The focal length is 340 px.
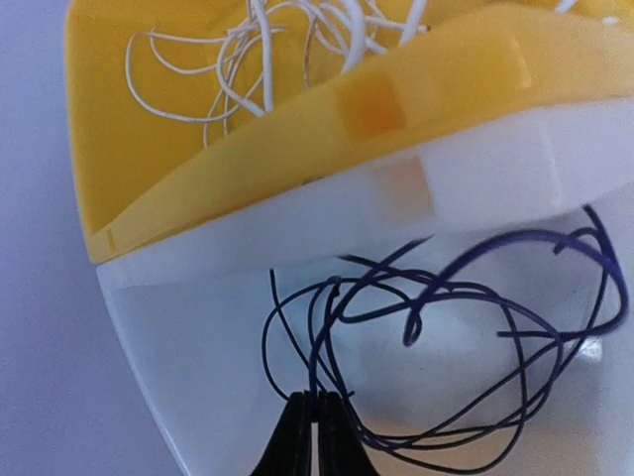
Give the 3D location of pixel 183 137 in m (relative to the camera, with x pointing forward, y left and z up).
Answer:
(0.137, 0.057, 0.042)

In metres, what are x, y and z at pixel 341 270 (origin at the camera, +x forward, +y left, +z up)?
(0.137, -0.011, -0.015)

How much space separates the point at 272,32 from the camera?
0.403ft

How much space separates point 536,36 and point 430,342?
116 mm

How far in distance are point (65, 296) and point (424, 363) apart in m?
0.23

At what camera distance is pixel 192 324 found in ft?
0.41

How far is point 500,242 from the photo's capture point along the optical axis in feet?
0.32

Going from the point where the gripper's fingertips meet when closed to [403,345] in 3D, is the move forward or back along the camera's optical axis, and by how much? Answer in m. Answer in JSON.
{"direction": "forward", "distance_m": 0.034}

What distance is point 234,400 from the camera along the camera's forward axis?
0.13 metres

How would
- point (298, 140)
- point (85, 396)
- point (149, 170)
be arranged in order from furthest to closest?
point (85, 396) → point (149, 170) → point (298, 140)

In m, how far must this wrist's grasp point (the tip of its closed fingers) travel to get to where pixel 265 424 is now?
0.07

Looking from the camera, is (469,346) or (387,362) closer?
(469,346)

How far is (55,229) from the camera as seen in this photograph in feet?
0.62

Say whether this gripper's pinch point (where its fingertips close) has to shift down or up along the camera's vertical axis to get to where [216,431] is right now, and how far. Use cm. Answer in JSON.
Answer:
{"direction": "down", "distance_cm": 3.2}

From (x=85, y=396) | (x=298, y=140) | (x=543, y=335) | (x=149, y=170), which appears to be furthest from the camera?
(x=85, y=396)

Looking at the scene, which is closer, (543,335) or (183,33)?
(543,335)

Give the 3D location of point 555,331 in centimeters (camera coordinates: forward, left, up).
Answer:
(9.0, -8.1, -3.3)

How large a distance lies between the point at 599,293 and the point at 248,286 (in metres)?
0.14

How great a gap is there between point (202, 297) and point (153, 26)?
5.00 inches

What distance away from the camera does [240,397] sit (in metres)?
0.13

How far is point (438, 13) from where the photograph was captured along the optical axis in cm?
8.9

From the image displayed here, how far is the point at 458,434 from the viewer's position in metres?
0.12

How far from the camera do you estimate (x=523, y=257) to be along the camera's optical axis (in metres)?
0.09

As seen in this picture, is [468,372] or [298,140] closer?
[298,140]

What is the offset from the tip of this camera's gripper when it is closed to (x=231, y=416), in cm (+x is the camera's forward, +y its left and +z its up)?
(3.4, 3.6, -2.7)

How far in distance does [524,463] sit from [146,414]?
0.25m

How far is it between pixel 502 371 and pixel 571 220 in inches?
2.33
